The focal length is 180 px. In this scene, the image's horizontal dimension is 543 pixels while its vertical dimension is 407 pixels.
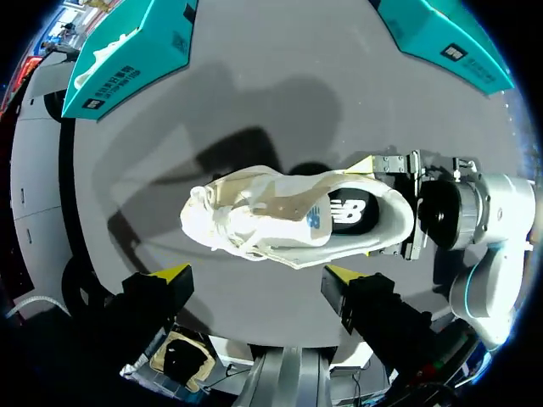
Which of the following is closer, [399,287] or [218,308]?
[399,287]

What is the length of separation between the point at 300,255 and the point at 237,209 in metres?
0.076

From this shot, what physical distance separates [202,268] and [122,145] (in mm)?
333

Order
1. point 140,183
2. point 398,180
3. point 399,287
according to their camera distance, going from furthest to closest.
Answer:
1. point 140,183
2. point 399,287
3. point 398,180

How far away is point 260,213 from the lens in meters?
0.168

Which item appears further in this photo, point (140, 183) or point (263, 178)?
point (140, 183)

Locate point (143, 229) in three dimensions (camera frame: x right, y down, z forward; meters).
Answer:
(-0.269, 0.059, 0.328)

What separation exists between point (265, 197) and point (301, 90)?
173 millimetres

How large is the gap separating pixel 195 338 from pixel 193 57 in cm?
175.6

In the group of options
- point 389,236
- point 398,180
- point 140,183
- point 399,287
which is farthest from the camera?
point 140,183

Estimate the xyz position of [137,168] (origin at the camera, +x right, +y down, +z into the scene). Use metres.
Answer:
(-0.267, -0.072, 0.302)

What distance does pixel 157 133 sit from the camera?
0.911 ft

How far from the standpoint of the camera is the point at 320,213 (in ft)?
0.537

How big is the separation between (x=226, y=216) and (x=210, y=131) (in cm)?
15.4

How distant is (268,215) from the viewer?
16.3 centimetres

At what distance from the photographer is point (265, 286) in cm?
29.2

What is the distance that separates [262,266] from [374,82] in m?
0.352

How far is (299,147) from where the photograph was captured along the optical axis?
239mm

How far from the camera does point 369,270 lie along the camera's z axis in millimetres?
251

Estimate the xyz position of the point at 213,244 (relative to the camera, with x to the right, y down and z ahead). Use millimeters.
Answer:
(-67, 54, 221)

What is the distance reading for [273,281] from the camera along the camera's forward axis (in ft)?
0.941

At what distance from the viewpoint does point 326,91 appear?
0.214m

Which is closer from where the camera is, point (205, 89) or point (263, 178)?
point (263, 178)
